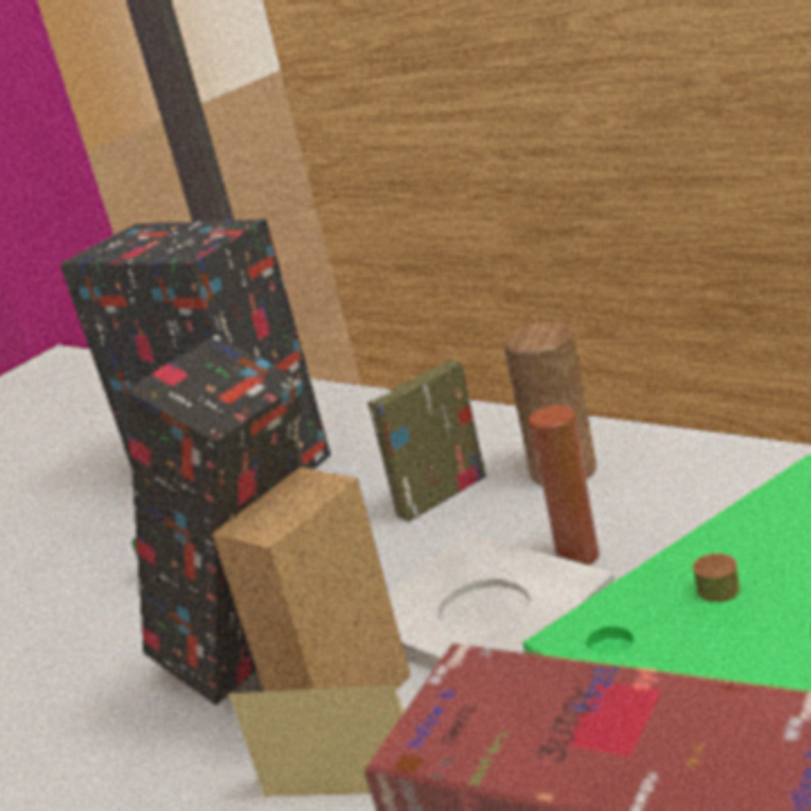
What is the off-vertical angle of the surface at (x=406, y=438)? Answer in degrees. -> 0
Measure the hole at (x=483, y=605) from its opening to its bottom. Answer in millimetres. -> 4
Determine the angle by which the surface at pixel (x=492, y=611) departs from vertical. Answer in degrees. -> 90
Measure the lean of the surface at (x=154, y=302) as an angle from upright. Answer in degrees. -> 0
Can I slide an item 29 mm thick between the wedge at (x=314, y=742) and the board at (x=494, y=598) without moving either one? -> yes
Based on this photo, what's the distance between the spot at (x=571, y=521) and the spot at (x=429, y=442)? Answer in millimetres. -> 102
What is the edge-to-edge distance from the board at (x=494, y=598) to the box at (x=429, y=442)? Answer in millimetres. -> 43
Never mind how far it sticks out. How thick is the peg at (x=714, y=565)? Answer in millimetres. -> 16
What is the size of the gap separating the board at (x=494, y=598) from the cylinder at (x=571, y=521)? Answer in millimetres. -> 4
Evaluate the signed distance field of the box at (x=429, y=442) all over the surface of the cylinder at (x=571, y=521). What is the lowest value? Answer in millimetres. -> 84
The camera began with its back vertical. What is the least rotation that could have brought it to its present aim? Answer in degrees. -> 24
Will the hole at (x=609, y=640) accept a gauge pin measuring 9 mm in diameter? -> yes
